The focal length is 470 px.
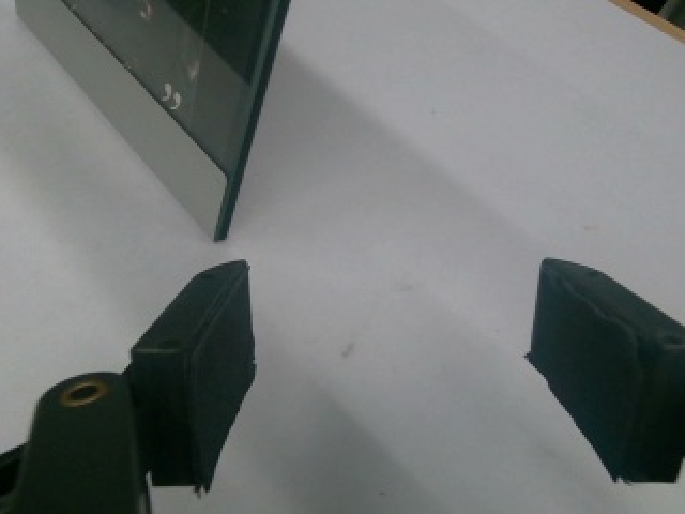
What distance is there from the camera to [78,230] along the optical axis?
0.515 ft

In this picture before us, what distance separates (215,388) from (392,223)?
0.406 ft

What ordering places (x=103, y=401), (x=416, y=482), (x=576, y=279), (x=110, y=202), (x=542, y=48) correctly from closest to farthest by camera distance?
(x=103, y=401), (x=576, y=279), (x=416, y=482), (x=110, y=202), (x=542, y=48)

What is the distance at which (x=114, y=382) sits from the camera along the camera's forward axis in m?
0.067

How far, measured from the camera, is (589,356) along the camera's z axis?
0.077m

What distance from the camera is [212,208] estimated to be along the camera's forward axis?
156 millimetres

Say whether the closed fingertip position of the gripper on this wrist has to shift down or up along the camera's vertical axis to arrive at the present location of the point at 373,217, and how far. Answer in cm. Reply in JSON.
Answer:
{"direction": "up", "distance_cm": 2.2}

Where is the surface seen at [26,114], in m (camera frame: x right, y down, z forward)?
(-0.122, -0.055, 0.181)

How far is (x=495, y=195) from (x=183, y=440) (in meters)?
0.176

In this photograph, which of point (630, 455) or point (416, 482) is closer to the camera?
point (630, 455)

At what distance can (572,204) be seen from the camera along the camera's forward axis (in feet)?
0.704

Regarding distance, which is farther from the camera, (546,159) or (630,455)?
(546,159)

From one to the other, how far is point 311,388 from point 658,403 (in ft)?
0.312

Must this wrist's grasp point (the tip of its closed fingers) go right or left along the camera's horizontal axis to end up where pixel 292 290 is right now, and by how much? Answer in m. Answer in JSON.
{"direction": "left", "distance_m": 0.028}

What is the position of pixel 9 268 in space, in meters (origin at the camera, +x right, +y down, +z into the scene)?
(-0.102, 0.004, 0.145)

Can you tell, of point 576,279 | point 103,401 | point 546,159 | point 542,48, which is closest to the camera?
point 103,401

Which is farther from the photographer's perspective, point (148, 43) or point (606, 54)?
point (606, 54)

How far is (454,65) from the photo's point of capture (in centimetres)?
26.2

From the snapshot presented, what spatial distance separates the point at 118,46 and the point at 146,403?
145 mm

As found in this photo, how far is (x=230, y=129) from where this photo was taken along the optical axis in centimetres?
13.7

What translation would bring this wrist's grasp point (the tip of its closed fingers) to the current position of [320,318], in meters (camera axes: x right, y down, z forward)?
(-0.019, 0.014, 0.044)

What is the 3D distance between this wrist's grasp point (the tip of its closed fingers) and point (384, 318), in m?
0.051

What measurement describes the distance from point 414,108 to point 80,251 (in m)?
0.162

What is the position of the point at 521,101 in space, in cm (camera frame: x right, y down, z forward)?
(9.9, -8.6, 25.4)

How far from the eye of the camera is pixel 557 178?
222mm

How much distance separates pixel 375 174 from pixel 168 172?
8.3cm

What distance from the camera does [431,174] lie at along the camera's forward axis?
207 mm
